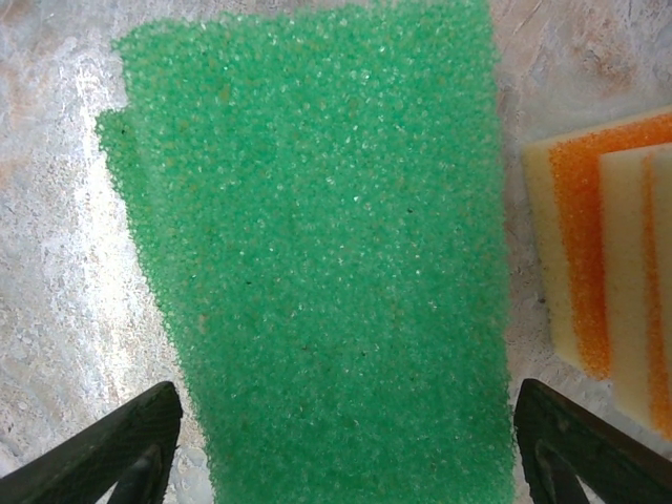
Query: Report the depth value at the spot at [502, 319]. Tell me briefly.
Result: Approximately 13.1 cm.
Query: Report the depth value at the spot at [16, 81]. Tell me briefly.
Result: Approximately 10.6 cm.
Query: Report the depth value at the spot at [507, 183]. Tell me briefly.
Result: Approximately 12.3 cm.
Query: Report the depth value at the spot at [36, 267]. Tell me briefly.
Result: Approximately 11.5 cm.
